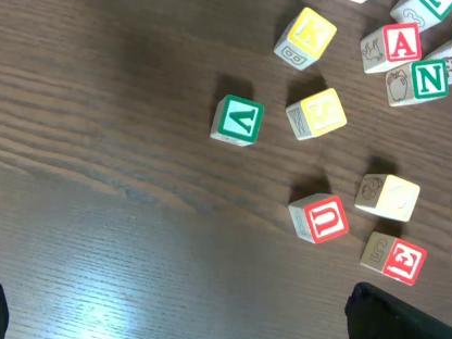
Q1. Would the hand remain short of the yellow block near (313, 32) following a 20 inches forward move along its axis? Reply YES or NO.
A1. NO

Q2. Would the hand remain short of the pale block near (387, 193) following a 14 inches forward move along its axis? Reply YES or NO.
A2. NO

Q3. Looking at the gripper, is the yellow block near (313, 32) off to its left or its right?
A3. Right

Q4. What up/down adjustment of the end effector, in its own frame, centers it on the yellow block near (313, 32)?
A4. Up by 2.2 inches

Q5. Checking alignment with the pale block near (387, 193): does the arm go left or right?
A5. Right

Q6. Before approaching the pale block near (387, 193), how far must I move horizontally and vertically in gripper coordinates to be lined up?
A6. Right by 6.5 inches, down by 2.3 inches

